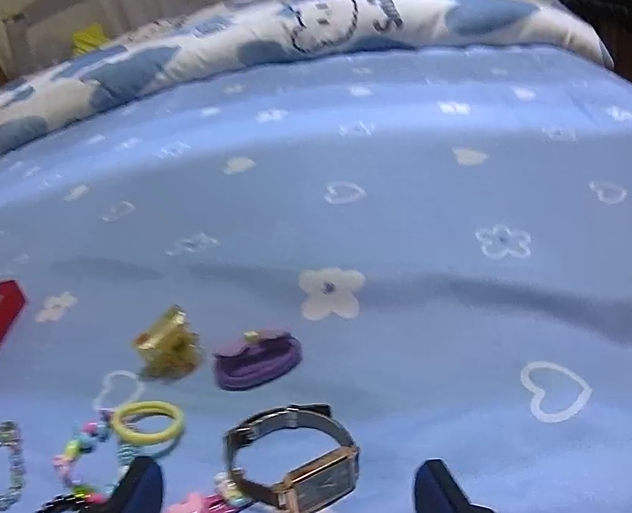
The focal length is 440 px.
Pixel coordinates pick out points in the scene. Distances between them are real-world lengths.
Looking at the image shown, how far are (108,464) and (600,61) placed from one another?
3.908 feet

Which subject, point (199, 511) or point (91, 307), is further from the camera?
point (91, 307)

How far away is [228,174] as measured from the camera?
467mm

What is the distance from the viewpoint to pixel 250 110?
25.58 inches

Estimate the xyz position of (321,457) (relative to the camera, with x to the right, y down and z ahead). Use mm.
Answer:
(3, 82, 166)

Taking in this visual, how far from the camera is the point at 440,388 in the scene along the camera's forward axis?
205mm

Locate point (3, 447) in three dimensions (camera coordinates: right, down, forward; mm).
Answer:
(-207, 115, 213)

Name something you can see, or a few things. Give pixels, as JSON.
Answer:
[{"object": "watch", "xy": [298, 465]}]

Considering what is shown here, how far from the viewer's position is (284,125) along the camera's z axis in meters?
0.560

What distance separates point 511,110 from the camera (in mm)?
520

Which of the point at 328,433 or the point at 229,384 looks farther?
the point at 229,384

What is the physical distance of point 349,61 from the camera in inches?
32.79

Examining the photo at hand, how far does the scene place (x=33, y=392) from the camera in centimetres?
25.5

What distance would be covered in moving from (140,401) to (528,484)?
0.205 m

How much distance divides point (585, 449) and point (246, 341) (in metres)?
0.190

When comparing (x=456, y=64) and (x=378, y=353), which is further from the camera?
(x=456, y=64)

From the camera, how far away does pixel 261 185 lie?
42.9 cm

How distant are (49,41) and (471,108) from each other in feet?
5.871
